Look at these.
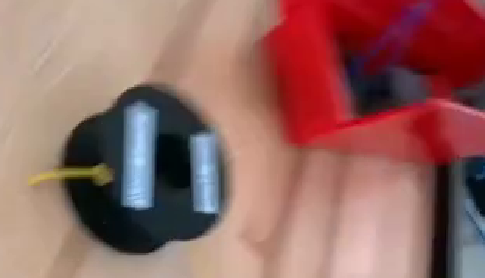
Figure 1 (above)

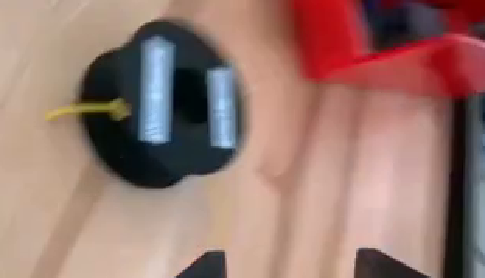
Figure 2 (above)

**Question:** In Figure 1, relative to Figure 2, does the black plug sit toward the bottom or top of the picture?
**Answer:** bottom

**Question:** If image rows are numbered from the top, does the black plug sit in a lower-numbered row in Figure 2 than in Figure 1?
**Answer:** yes

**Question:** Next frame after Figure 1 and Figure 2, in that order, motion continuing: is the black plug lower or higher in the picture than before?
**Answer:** higher

